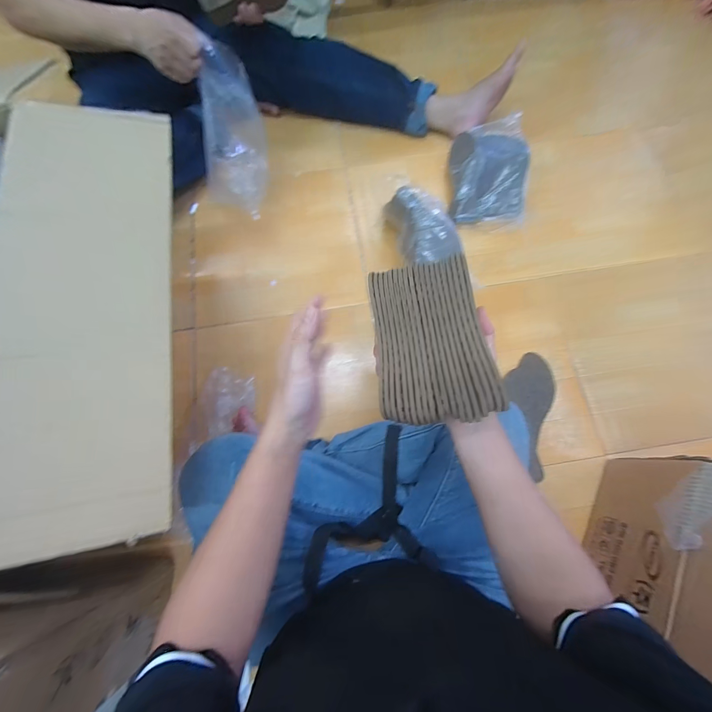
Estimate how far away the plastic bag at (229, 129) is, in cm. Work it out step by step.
Edges: (226, 45), (241, 209)
Actual size ≈ 34.8 cm
Size in pixels = √((241 - 226)² + (209 - 45)²) = 165 px
Focal length ≈ 320 px
Depth = focal length × actual size / size in pixels = 320 × 34.8 / 165 = 67.5 cm
